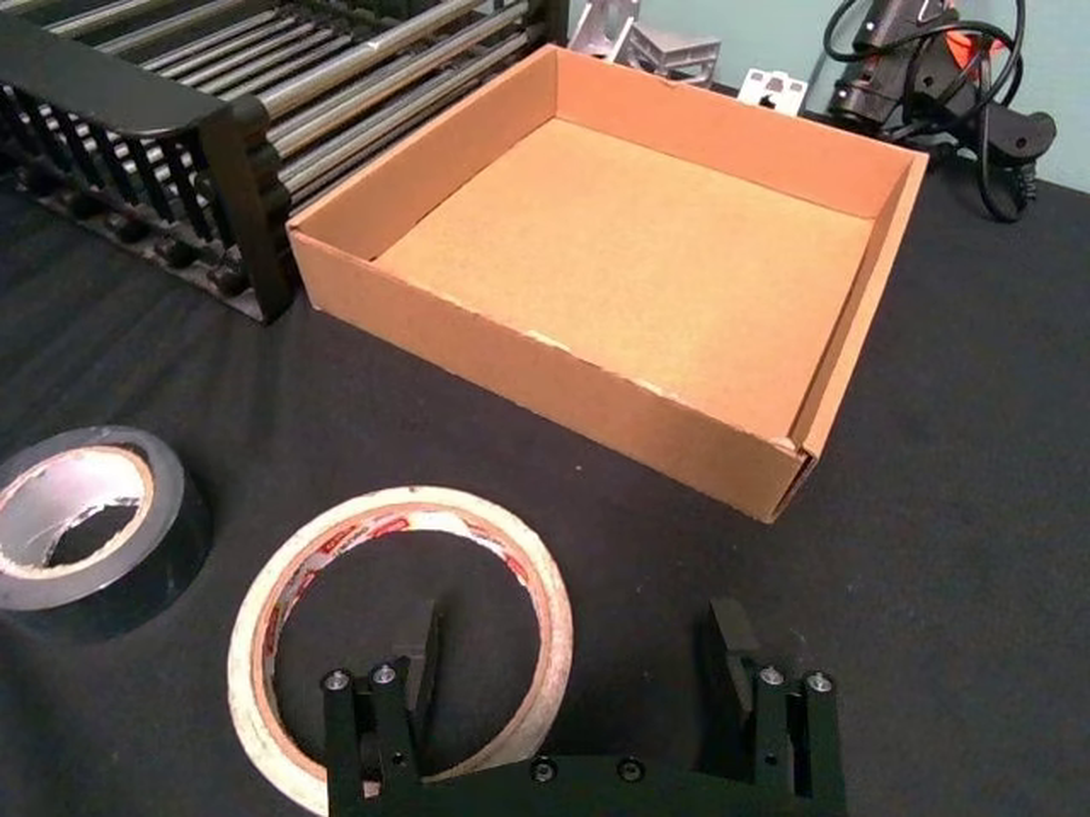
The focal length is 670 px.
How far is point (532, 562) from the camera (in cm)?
20.1
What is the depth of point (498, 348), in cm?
23.0
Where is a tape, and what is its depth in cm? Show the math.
Pixel: (86, 472)
Edges: (104, 428), (104, 637)
Size in pixels = 637 - 428 = 209 px
True size ≈ 6.2 cm
Depth = focal length × true size / size in pixels = 670 × 6.2 / 209 = 19.9 cm
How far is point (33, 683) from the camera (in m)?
0.179
